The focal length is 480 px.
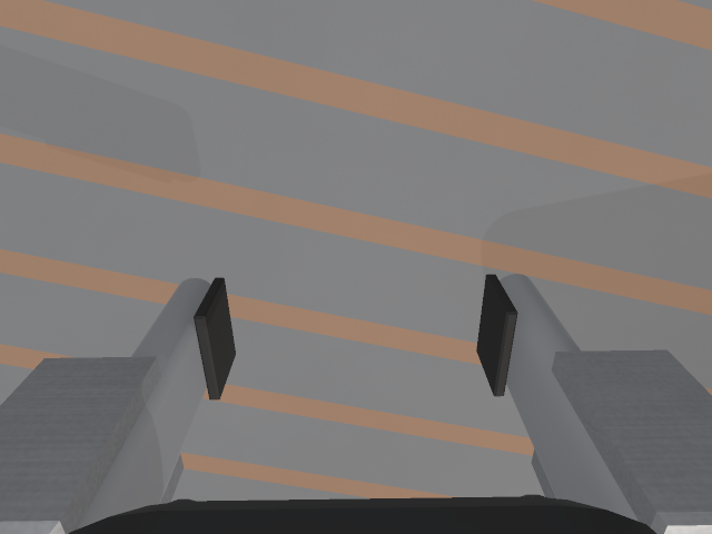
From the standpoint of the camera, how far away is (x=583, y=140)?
6.02 inches

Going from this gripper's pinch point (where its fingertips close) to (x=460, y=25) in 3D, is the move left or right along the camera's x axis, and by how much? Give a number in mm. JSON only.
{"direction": "right", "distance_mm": 30}

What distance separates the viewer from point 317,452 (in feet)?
0.68

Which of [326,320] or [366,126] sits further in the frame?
[326,320]

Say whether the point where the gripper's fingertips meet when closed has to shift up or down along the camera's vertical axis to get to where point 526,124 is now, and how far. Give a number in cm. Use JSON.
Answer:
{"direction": "up", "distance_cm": 5.7}

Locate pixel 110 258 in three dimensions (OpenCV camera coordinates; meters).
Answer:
(-0.087, -0.003, 0.169)

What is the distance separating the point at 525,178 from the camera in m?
0.16

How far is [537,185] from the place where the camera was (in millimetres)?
159

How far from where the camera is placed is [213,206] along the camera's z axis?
16.1 cm

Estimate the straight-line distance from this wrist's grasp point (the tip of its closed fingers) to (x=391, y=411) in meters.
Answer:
0.09

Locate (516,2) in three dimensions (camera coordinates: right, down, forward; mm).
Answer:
(46, -76, 136)

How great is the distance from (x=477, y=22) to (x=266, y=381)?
14.7 centimetres

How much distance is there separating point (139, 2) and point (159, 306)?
0.10 meters

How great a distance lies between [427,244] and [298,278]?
0.157 ft

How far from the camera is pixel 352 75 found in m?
0.14

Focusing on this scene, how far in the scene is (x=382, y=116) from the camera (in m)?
0.15

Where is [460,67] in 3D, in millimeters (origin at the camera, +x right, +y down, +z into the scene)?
(31, -60, 143)

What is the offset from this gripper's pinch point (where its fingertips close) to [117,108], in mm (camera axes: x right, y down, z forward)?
(-74, -61, 26)

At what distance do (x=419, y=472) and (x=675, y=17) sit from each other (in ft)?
0.63

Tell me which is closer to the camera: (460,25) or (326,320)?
(460,25)

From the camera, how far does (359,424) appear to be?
0.20 meters

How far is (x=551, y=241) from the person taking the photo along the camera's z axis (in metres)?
0.17

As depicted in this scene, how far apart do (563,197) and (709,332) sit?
85mm

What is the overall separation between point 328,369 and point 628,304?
4.58 inches
